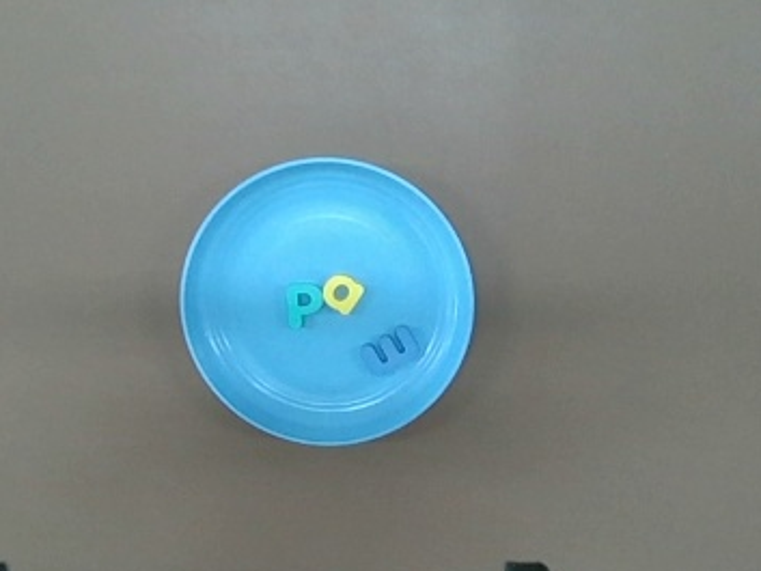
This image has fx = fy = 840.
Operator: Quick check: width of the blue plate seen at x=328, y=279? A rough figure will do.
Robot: 20 centimetres
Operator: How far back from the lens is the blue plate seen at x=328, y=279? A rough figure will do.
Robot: 58 centimetres
